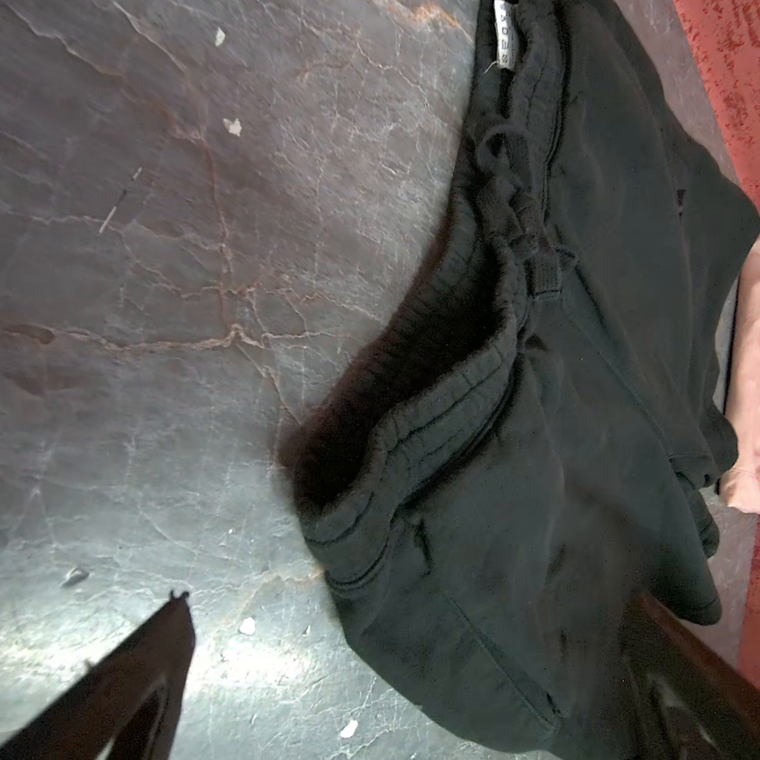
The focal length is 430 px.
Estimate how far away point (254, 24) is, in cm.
16.9
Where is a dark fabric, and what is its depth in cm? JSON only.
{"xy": [521, 435], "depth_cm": 22.1}
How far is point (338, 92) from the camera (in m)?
0.193
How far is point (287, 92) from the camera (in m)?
0.178
